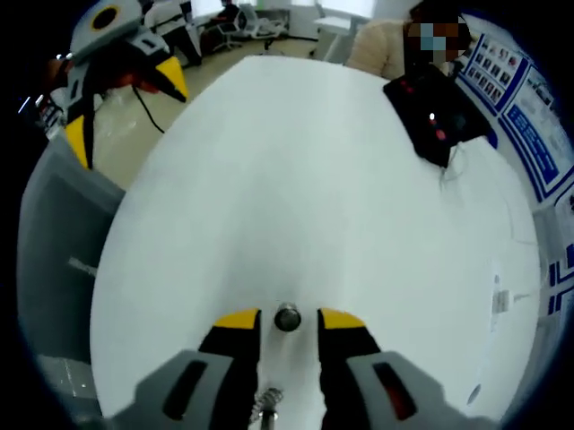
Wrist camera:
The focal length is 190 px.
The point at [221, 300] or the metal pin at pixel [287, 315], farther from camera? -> point at [221, 300]
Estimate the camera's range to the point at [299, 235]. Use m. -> 0.175
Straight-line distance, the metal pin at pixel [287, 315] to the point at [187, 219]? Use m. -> 0.140
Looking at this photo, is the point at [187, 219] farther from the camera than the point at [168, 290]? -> Yes
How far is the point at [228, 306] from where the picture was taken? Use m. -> 0.146
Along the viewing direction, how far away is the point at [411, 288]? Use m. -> 0.157
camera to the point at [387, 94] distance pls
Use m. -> 0.294
